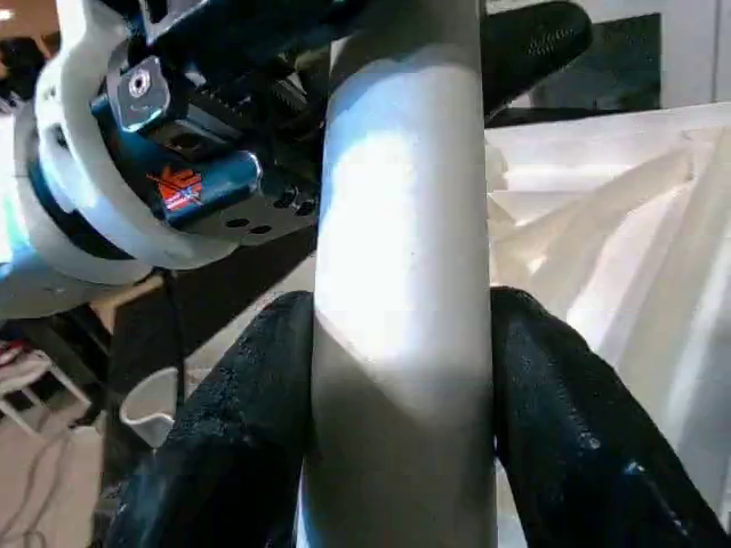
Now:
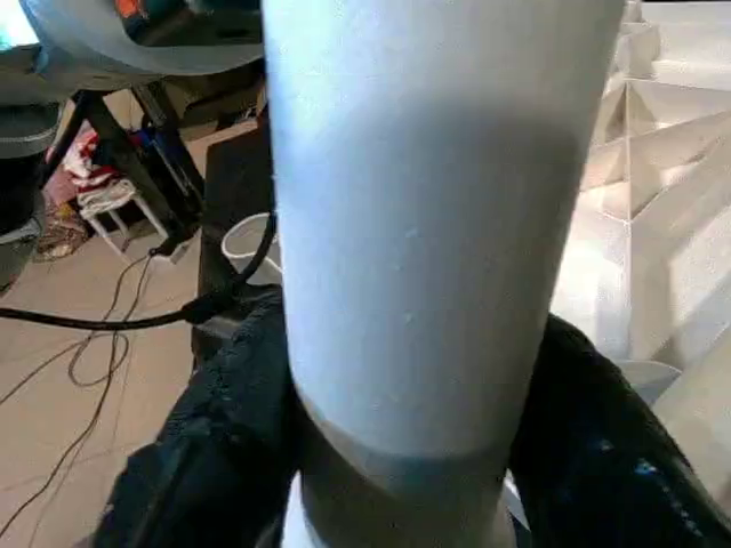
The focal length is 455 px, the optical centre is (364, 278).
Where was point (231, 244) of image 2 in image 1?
[133, 410]
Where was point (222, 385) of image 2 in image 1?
on the gripper
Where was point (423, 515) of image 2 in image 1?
out of view
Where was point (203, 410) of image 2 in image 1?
on the gripper
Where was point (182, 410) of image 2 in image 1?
on the gripper
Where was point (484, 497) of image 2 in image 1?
on the gripper
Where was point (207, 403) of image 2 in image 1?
on the gripper
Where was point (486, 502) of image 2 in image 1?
on the gripper
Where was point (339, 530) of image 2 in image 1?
on the gripper
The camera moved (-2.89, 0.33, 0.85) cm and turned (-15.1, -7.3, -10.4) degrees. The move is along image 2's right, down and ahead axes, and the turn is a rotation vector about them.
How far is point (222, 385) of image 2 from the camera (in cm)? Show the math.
Same point in image 1: it moves with the camera, so can't triangulate
Depth by eye ≈ 6.6 cm
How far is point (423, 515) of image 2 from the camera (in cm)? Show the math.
Same point in image 1: out of view, so can't triangulate
Depth by eye ≈ 7.2 cm
